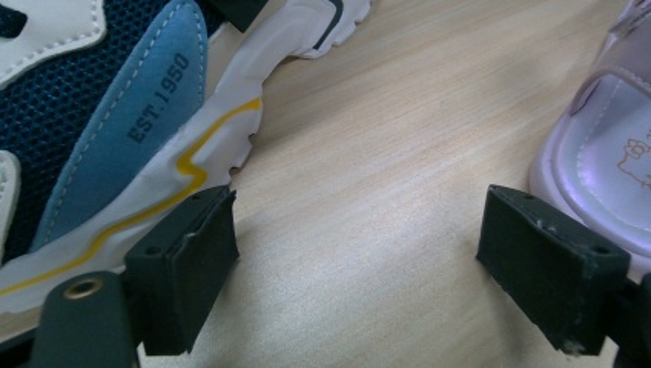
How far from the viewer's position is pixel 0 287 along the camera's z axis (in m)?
0.08

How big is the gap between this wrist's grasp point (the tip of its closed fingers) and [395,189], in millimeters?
16

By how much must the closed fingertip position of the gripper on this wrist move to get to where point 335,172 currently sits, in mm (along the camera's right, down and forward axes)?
(-6, -12, 6)

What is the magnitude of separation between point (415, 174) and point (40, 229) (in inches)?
4.24

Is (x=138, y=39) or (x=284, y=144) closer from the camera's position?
(x=138, y=39)

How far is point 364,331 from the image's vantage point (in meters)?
0.09

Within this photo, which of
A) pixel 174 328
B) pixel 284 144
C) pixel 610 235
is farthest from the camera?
pixel 284 144

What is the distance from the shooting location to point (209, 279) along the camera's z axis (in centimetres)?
7.3

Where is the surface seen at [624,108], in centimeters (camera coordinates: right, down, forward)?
(9.9, -2.5, 11.0)

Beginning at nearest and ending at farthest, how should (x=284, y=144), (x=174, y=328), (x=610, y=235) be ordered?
1. (x=174, y=328)
2. (x=610, y=235)
3. (x=284, y=144)

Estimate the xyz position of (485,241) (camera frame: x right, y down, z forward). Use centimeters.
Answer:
(4.3, 1.5, 8.8)

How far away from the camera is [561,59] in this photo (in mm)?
151

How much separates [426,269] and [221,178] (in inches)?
2.81

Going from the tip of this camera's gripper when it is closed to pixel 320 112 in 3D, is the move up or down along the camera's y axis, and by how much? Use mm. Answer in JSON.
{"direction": "up", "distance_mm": 36}

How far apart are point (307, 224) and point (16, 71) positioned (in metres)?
0.08

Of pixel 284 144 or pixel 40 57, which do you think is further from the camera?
pixel 284 144

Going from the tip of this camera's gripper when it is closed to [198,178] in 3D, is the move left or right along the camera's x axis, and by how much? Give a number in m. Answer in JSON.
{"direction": "left", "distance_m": 0.043}

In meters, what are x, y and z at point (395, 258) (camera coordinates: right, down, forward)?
(0.022, 0.023, 0.104)

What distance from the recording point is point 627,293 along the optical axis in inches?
2.33

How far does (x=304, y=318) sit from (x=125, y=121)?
70 millimetres

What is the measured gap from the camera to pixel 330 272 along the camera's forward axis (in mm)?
102

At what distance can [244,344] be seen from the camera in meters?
0.09

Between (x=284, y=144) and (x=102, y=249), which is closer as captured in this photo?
(x=102, y=249)

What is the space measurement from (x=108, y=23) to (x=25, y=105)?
0.081 feet

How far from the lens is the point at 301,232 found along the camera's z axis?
0.11 m

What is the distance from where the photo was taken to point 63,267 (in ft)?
0.25

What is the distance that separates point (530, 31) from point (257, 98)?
0.456ft
